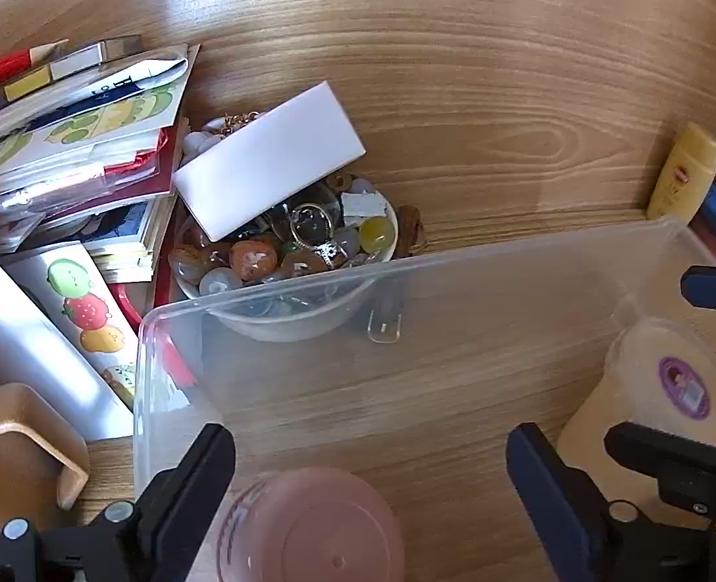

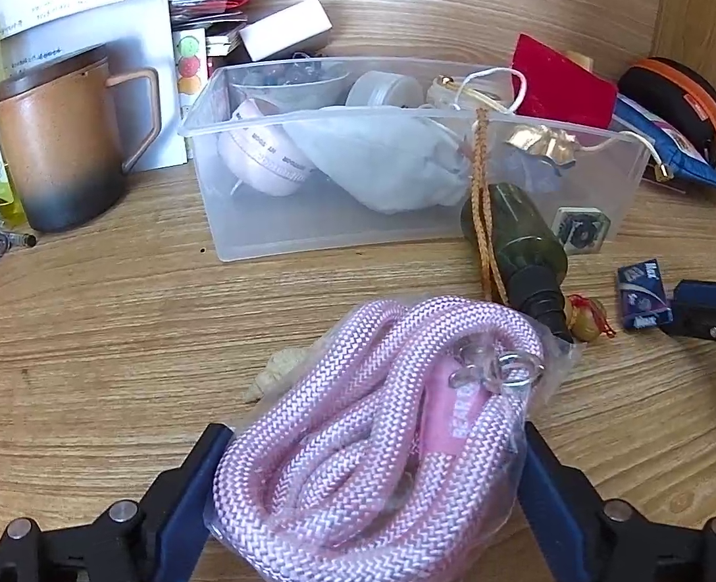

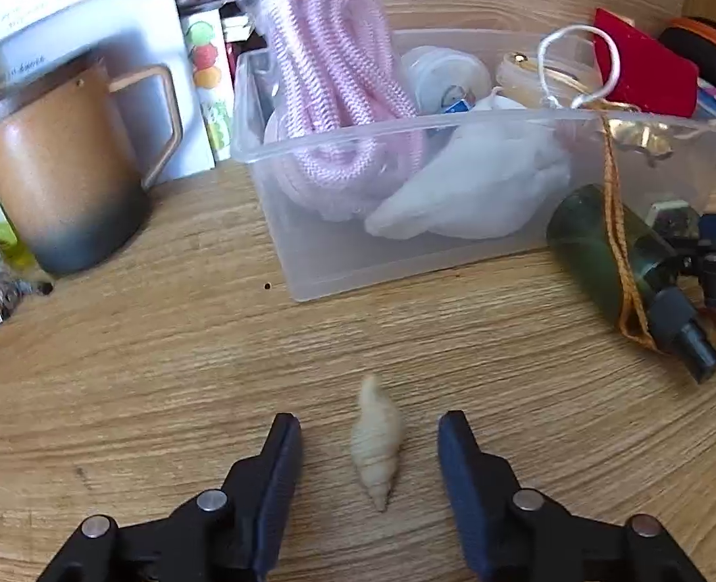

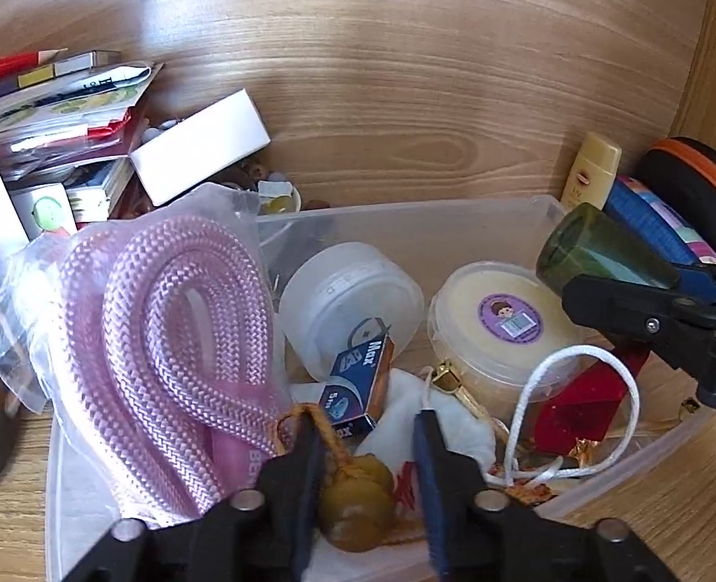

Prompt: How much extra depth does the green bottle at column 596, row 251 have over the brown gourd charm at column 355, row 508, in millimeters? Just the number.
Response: 45

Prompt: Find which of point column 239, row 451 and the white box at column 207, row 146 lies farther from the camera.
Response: white box at column 207, row 146

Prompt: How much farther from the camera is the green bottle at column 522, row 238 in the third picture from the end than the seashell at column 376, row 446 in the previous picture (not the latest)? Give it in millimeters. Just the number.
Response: 40

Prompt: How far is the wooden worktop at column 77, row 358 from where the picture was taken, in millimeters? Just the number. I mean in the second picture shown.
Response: 148

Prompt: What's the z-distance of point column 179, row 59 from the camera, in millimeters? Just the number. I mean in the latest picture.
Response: 212

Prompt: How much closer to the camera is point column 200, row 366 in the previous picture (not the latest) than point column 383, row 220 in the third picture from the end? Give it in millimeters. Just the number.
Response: 53

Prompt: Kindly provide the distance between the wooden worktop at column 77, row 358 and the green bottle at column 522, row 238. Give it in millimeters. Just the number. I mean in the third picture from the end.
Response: 202

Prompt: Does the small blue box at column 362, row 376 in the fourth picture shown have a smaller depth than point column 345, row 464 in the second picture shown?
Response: no

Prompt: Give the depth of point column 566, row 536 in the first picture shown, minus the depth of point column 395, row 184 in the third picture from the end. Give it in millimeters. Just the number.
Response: -124

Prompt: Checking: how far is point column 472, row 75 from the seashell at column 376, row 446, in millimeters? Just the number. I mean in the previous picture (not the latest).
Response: 215

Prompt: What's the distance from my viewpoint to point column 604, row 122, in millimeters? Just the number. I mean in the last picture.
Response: 320

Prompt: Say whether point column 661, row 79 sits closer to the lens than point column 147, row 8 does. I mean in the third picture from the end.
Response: no

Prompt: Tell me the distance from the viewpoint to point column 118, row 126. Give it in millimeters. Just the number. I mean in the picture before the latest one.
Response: 183

